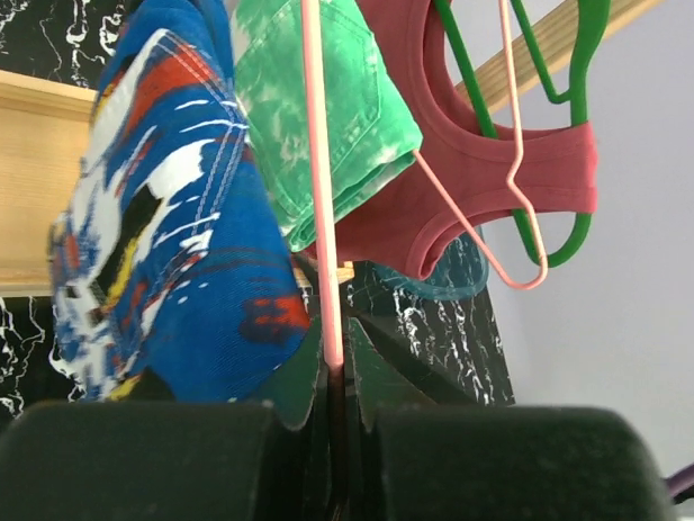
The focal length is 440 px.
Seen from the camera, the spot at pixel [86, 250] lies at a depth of 9.4 in.
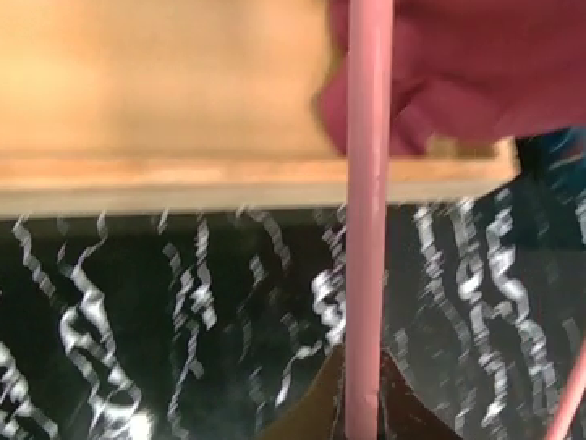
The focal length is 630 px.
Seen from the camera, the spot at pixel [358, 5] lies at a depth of 3.0 in.
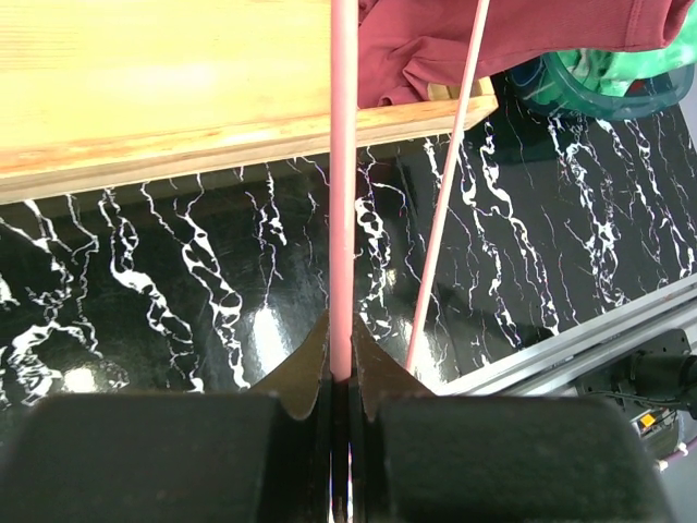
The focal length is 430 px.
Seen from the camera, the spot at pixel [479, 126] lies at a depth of 19.5 in.
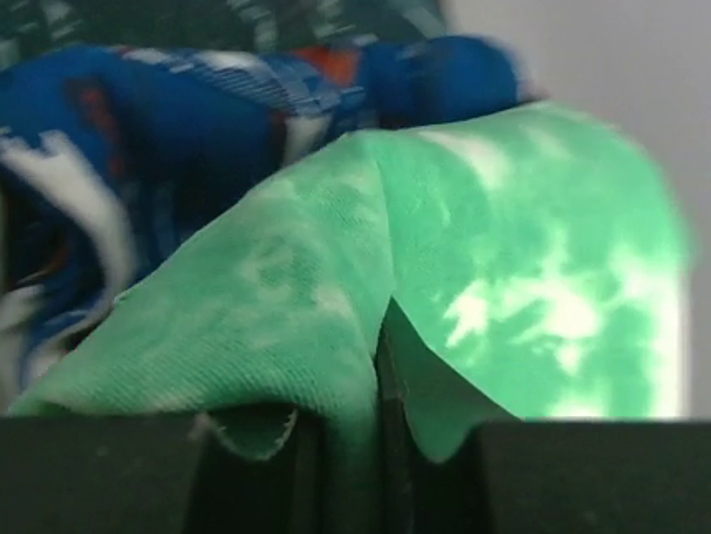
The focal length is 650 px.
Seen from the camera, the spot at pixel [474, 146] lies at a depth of 7.1 in.
